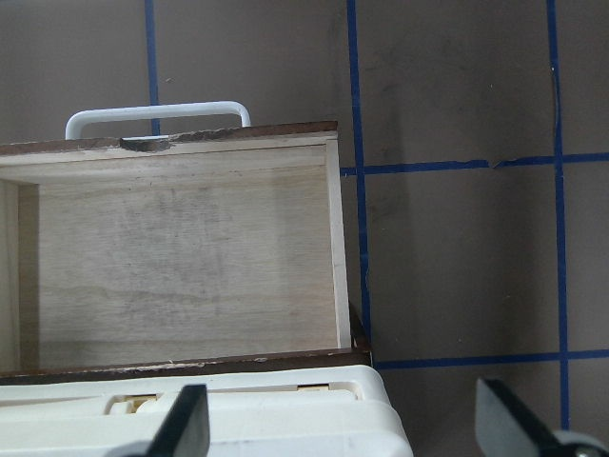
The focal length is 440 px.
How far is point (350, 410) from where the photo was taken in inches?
10.02

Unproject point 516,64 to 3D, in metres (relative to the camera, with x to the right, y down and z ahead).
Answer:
(0.248, -0.196, 0.521)

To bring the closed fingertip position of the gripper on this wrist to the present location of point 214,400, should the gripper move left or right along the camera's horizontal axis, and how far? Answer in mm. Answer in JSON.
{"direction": "left", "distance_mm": 71}

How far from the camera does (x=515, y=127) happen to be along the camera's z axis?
0.524 meters

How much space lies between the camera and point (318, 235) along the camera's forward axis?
41.6 cm

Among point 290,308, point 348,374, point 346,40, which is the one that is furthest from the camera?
point 346,40

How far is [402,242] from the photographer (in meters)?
0.532

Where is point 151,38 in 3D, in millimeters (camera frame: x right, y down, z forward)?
(-184, -229, 527)

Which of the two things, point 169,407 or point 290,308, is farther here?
point 290,308

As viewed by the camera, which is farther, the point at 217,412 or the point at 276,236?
the point at 276,236

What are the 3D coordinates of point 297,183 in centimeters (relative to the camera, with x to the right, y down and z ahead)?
(-0.8, -4.5, 42.1)

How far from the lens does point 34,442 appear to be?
23.9 cm

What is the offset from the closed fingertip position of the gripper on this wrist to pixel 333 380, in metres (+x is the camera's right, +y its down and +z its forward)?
(0.007, 0.044, 0.140)

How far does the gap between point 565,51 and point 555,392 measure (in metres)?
0.409

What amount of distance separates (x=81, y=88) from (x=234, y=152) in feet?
0.904

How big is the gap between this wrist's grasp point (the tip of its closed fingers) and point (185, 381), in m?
0.190

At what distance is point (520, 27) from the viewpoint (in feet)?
1.702

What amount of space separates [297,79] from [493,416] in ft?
1.521

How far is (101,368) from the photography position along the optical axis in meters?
0.334

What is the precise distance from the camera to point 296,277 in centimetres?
41.4

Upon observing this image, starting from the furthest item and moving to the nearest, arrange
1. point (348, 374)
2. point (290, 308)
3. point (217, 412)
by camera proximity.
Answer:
point (290, 308)
point (348, 374)
point (217, 412)

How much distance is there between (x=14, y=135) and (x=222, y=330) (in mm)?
368

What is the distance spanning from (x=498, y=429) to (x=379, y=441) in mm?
111

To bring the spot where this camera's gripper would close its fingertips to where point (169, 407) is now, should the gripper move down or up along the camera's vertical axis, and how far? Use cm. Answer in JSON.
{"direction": "down", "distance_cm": 5.5}

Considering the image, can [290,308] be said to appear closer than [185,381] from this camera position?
No

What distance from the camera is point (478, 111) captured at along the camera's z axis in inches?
20.62

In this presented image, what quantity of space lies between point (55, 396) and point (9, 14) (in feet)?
1.559
